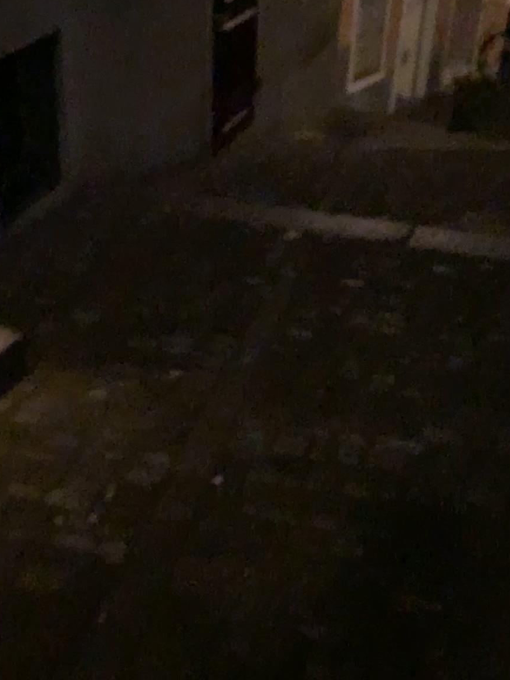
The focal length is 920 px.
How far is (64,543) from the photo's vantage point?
197 cm

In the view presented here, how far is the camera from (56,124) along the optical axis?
452 cm

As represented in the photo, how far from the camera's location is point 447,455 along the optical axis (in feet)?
8.02

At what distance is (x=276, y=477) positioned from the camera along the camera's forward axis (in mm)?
2289

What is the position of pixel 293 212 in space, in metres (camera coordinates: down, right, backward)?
(-0.64, 0.20, -4.65)

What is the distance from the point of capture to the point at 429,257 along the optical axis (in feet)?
13.6

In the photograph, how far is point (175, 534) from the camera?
6.68ft

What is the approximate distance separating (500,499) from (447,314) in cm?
129

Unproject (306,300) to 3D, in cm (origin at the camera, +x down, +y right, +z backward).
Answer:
(-15, 20, -349)

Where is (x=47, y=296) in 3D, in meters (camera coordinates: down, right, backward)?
(-0.15, -0.74, -3.31)

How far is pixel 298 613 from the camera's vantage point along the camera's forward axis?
5.98 ft

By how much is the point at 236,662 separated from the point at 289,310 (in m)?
1.84

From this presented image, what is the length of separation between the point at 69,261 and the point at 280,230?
1.11m

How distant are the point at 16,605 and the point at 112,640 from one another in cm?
21

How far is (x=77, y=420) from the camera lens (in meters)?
2.47

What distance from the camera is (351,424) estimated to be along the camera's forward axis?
2.57 metres
